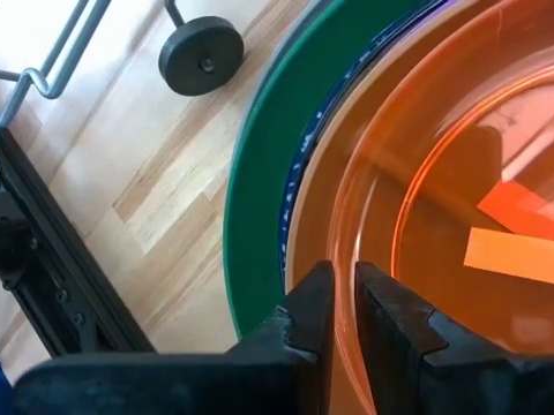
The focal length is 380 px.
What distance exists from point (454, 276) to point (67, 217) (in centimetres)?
28.2

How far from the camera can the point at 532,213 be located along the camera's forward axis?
9.8cm

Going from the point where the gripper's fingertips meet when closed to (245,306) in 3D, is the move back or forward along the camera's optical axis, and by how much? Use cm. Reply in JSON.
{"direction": "forward", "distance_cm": 7.2}

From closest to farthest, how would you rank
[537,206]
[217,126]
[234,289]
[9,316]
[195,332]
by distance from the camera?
[537,206] < [234,289] < [217,126] < [195,332] < [9,316]

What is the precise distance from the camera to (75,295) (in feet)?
0.887

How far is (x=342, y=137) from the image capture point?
11.1 centimetres

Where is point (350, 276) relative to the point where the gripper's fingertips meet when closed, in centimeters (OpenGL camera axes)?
(0.3, -0.2, -0.9)

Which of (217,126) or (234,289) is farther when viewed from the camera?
(217,126)

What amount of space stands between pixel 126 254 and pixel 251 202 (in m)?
0.140

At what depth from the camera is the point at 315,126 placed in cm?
15.6

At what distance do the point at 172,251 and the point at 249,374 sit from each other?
0.227 m

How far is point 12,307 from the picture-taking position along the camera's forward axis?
35.0 cm

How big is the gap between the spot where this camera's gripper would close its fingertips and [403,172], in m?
0.036

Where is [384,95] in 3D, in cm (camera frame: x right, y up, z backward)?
(3.2, 3.3, -10.7)

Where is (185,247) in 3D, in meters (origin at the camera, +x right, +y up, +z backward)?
(-0.058, -0.026, -0.246)

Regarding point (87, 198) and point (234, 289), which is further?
point (87, 198)

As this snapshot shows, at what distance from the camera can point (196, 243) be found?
0.240 meters

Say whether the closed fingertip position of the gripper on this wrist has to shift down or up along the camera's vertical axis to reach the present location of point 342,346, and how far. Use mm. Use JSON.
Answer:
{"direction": "down", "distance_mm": 23}

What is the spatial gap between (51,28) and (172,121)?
4.87 inches

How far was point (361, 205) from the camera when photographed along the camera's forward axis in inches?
4.53

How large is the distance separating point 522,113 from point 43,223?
0.984ft

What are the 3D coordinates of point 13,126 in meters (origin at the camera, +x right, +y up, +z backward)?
(-0.206, 0.064, -0.311)

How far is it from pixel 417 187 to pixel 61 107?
26.8 centimetres

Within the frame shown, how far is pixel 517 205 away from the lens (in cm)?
9.9

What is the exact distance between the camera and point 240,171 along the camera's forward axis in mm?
170

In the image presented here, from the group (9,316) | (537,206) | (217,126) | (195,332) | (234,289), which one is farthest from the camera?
(9,316)

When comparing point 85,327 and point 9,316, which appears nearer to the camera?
point 85,327
